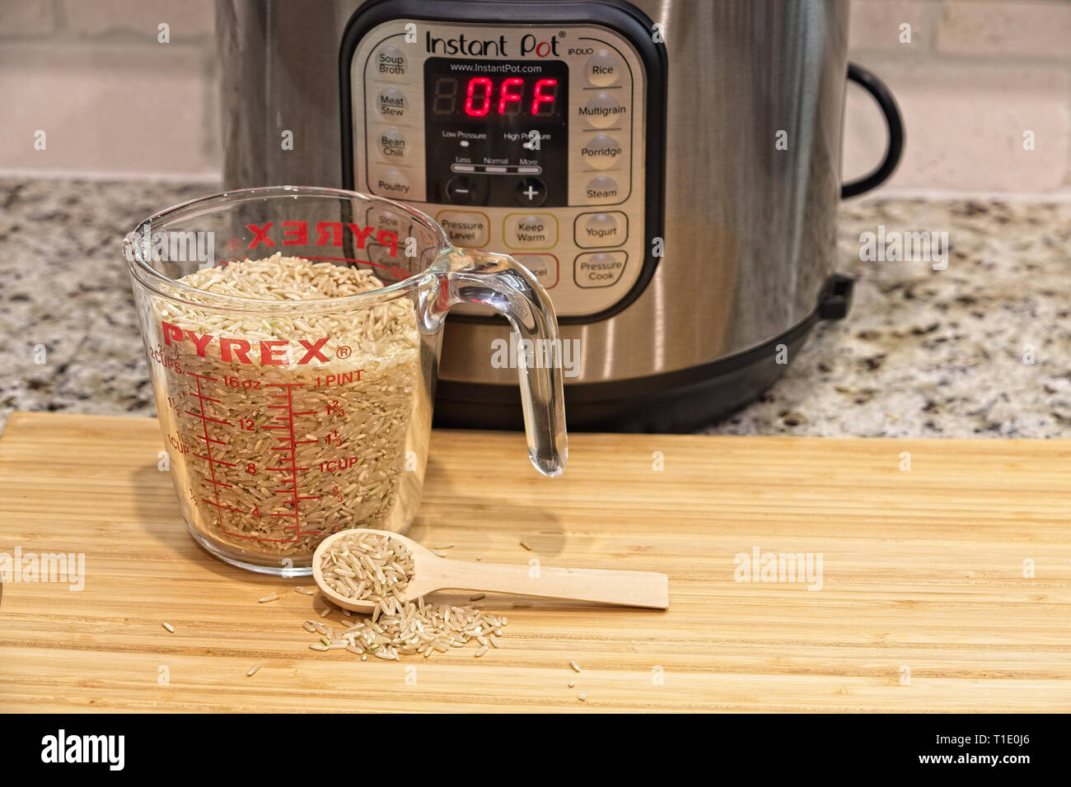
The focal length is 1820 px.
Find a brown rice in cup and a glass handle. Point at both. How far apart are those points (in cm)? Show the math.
Brown rice in cup: at (293, 410), depth ≈ 57.1 cm
Glass handle: at (526, 324), depth ≈ 58.9 cm
Gap in the image plane ≈ 7.8 cm
Depth gap = 58.9 − 57.1 = 1.8 cm
Straight-line distance = √(gap in the image plane² + depth gap²) = √(7.8² + 1.8²) = 8.0 cm
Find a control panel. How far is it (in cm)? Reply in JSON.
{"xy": [512, 145], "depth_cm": 60.8}
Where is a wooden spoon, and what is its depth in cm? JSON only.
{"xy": [502, 579], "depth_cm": 58.6}
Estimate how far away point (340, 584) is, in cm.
58.0
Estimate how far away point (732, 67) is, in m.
0.612
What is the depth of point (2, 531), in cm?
61.7
